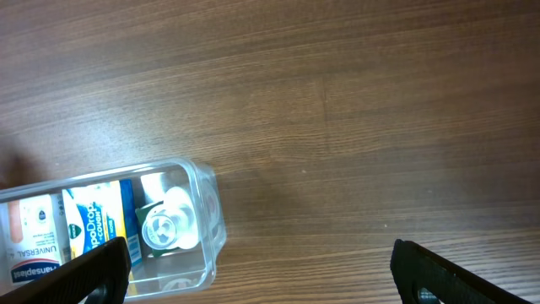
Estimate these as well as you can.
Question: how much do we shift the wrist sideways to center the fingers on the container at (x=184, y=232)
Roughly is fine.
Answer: 10 centimeters to the left.

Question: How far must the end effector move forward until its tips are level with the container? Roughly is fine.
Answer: 19 centimeters.

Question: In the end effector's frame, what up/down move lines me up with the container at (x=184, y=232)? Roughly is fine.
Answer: 16 centimeters down.

